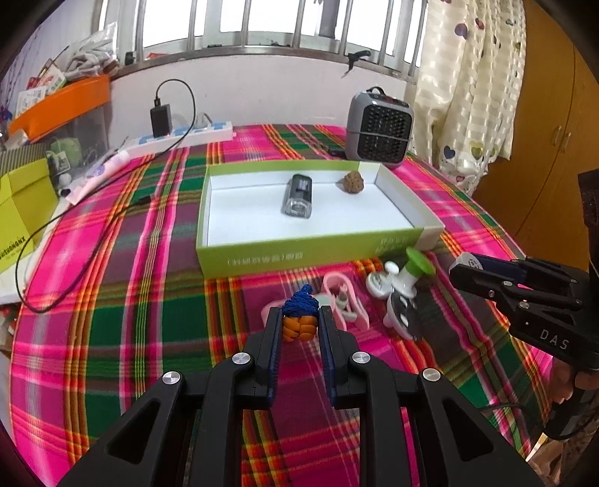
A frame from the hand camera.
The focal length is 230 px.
For the blue-and-orange knitted toy near [300, 310] to reach the white power strip near [219, 130], which vertical direction in the image does it need to move?
(1) up
(2) down
(1)
Tell me if the green-sided cardboard box near [246, 234] is up or down from the blue-and-orange knitted toy near [300, 310] in this photo.
(1) down
(2) up
(2)
With fingers that open to 0.78 centimetres, is the blue-and-orange knitted toy near [300, 310] too wide for the gripper to close around it?
(1) Yes
(2) No
(1)
Is the green-sided cardboard box near [246, 234] closer to the camera than the blue-and-orange knitted toy near [300, 310]? Choose closer if so, farther if not.
(1) farther
(2) closer
(1)
If the robot picked up the white power strip near [219, 130] and carried it to the blue-and-orange knitted toy near [300, 310], would that object end up farther from the camera or closer to it than where it started?
(1) farther
(2) closer
(2)
